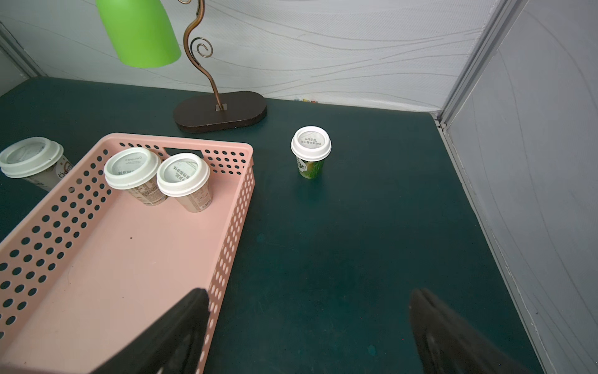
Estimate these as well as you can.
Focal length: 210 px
Is the straight-line distance from the robot's fingertips to the pink basket near [102, 259] at most 17 centimeters? No
Which direction in the image should the yogurt lid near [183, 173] move to be in line with the gripper? Say right or left. Right
Would moving the gripper to the right take it away from the white-lidded yogurt cup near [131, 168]? Yes
